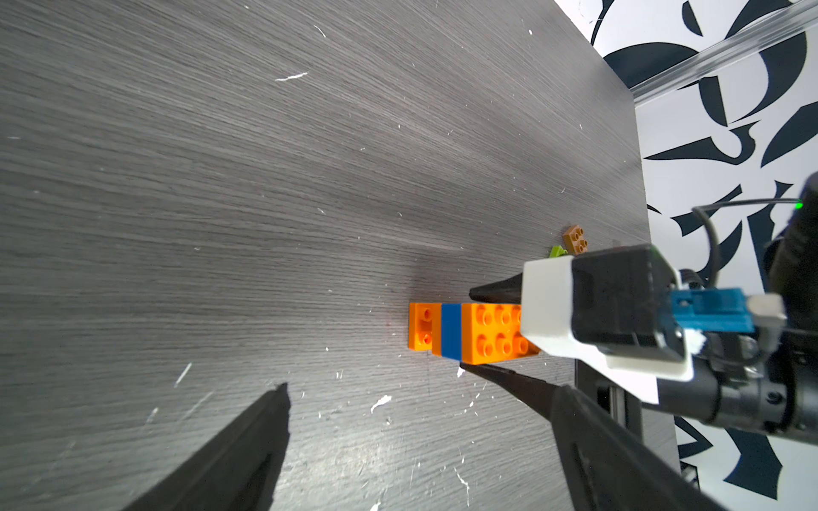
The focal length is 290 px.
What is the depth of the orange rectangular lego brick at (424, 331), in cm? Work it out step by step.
True span ≈ 3.3 cm
Edges: (424, 350), (425, 303)
Span in the image = √((425 − 424)² + (350 − 303)²) = 47 px
Distance from the camera = focal length × true span ÷ span in the image = 290 × 3.3 ÷ 47 = 20.4 cm
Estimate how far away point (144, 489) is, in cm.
12.7
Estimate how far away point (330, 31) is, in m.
0.217
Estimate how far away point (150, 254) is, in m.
0.139
